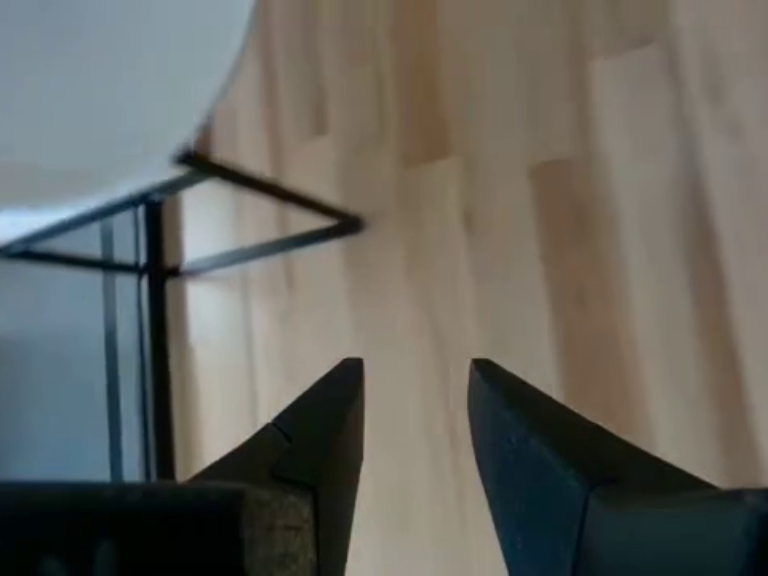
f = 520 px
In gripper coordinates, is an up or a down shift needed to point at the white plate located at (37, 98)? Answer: Move the gripper up.
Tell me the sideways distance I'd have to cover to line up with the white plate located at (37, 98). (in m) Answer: 0.138 meters to the left, approximately.
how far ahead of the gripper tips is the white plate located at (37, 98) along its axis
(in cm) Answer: Estimated 11.0 centimeters.
